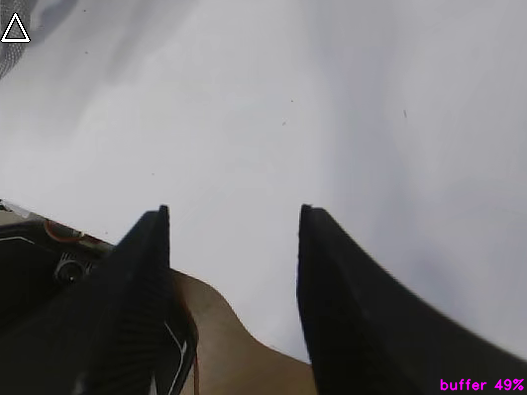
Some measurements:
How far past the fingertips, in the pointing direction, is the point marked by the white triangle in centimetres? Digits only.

19.4

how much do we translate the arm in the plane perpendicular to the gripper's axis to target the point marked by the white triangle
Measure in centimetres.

left by 12.4; up by 1.4

